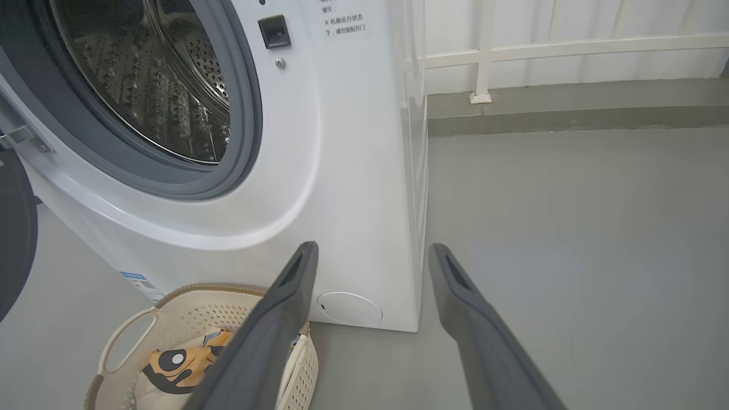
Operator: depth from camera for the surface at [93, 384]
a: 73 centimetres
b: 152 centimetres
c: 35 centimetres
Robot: c: 35 centimetres
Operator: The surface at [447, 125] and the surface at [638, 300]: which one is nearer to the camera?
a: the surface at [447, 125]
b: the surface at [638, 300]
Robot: b: the surface at [638, 300]
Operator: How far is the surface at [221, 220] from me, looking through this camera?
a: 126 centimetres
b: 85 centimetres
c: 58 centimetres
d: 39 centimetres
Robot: d: 39 centimetres
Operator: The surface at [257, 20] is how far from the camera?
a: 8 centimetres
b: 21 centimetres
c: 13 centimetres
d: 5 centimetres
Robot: b: 21 centimetres
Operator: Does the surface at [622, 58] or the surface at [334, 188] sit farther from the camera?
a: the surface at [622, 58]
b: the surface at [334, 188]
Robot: a: the surface at [622, 58]
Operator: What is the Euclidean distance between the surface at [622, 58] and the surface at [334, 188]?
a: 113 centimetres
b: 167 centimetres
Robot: a: 113 centimetres
